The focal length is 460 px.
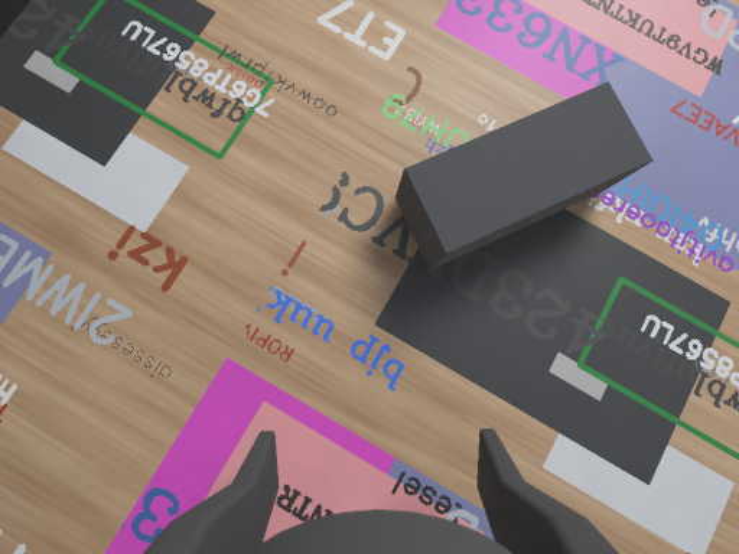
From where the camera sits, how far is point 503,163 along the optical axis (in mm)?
161

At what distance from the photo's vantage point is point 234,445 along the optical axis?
6.84 inches

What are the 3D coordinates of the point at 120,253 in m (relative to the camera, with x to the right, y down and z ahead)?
(-0.099, -0.009, 0.183)

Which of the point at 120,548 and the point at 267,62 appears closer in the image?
the point at 120,548

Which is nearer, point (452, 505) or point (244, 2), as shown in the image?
point (452, 505)

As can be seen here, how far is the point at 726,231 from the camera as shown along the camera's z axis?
0.20m

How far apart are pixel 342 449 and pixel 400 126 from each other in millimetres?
134

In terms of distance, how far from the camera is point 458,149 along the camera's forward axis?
161 millimetres

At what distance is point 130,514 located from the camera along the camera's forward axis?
0.17m

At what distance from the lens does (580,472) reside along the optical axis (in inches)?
6.99

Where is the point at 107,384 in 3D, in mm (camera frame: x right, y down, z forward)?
(-100, 41, 175)

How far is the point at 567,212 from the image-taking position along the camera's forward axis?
0.634ft

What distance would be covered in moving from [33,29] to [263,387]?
7.10 inches

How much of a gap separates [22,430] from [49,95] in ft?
0.44

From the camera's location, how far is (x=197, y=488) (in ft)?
0.56

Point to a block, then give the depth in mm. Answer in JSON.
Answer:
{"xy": [518, 173], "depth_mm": 160}
